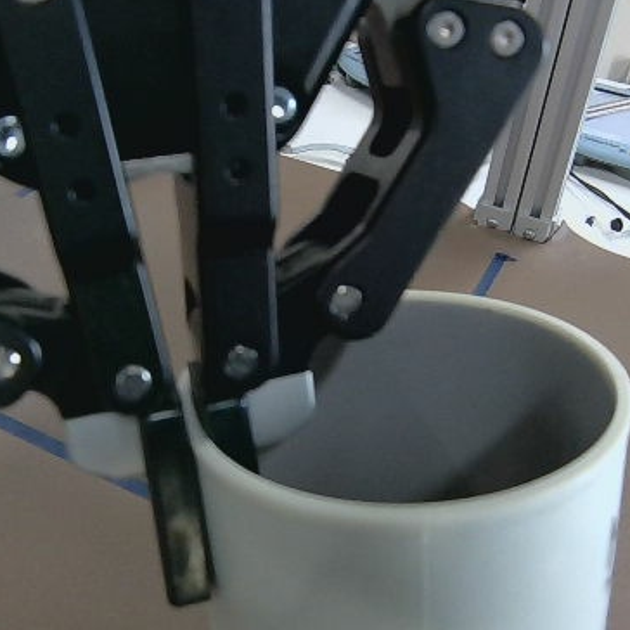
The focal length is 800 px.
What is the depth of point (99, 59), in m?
0.115
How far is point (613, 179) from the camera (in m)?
1.004
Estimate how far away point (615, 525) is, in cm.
14.8
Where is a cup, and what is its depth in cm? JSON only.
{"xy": [419, 544], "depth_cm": 12.4}
